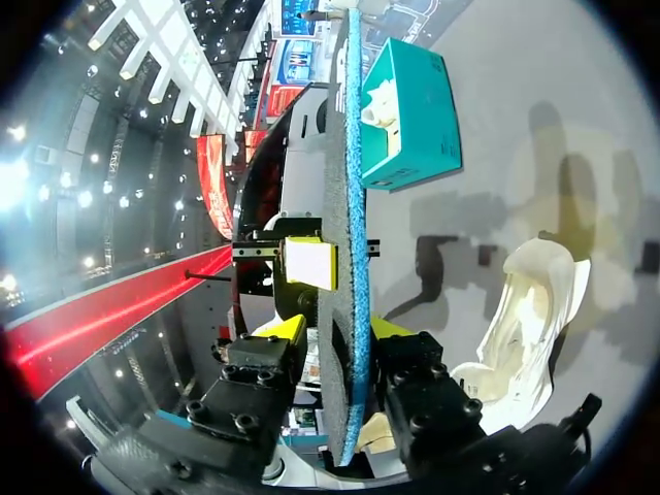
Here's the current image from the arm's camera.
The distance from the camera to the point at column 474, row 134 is 0.31 m.
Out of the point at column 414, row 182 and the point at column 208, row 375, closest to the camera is the point at column 414, row 182.
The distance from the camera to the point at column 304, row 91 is 2.47 m.
